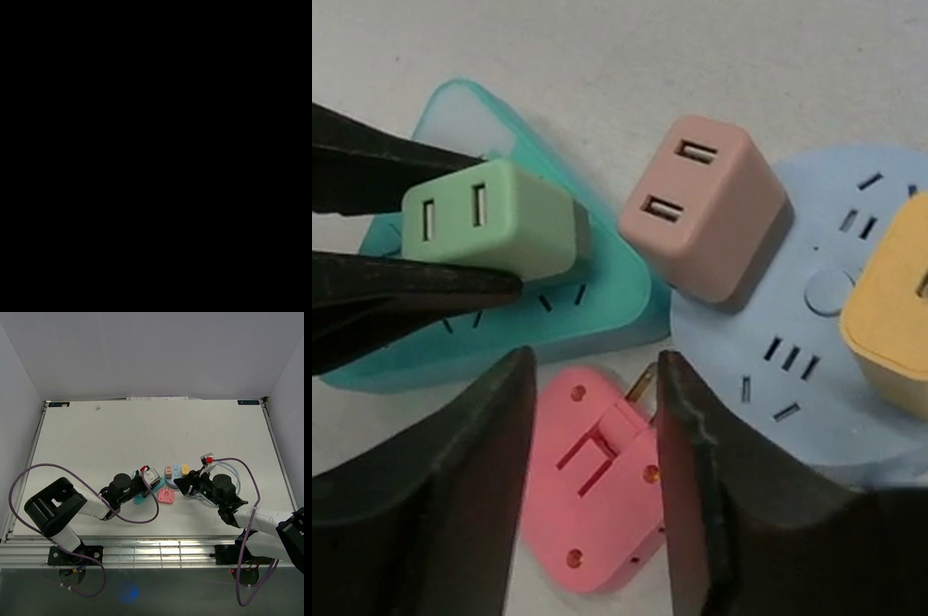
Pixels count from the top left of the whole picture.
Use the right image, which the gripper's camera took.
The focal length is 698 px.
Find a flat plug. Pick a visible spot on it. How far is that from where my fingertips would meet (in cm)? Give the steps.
Where the fingertips would meet: at (593, 368), depth: about 14.9 cm
Flat plug: at (589, 476), depth: about 22.6 cm
Ahead = object depth - fingertip depth = 22.6 - 14.9 = 7.7 cm
Right of the fingertips: about -0.5 cm
Down from the fingertips: about 4.4 cm
Distance = sqrt(ahead^2 + right^2 + down^2) = sqrt(7.7^2 + (-0.5)^2 + 4.4^2) = 8.9 cm
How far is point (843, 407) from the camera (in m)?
0.187
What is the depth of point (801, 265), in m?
0.208
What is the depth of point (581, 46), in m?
0.332
